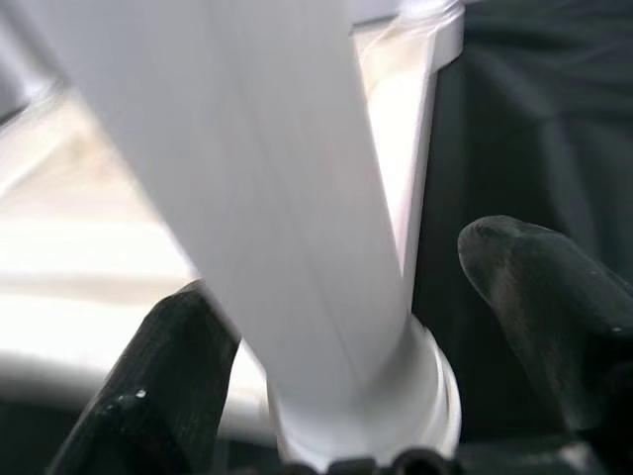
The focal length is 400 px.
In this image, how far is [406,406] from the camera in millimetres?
86

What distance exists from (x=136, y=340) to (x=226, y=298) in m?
0.017

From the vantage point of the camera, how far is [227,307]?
0.243 ft

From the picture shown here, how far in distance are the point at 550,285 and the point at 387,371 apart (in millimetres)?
36

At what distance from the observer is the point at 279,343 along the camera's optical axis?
76 millimetres

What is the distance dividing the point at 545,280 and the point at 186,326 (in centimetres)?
6.3

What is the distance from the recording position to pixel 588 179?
9.53 inches

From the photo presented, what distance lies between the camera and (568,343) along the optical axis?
0.207ft

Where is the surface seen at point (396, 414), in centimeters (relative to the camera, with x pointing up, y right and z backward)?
(-3.9, 1.7, -8.5)

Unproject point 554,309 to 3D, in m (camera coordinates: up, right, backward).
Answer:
(-0.013, 0.039, -0.066)

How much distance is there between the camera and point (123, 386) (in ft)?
0.198

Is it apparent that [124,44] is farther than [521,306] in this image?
No

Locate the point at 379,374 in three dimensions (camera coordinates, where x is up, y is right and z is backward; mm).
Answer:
(-30, 13, -84)

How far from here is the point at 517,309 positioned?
76mm

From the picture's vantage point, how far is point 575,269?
6.8cm

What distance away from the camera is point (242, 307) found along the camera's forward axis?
74 mm

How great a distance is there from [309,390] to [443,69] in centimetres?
36.2

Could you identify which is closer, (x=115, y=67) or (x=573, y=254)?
(x=115, y=67)

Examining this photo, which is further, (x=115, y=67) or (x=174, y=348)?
(x=174, y=348)
